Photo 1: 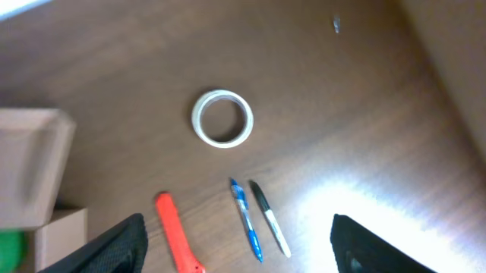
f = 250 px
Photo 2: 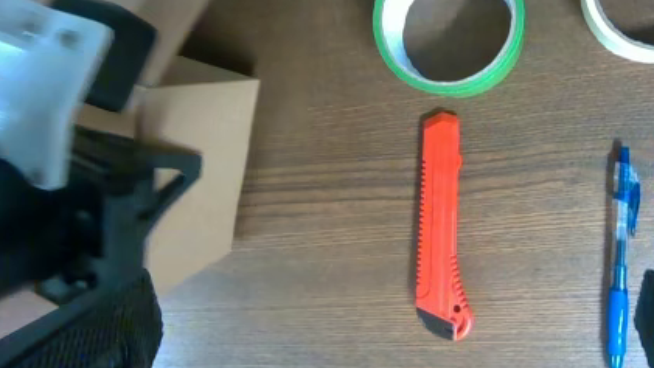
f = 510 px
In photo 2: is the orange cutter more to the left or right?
right
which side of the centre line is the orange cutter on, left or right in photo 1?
left
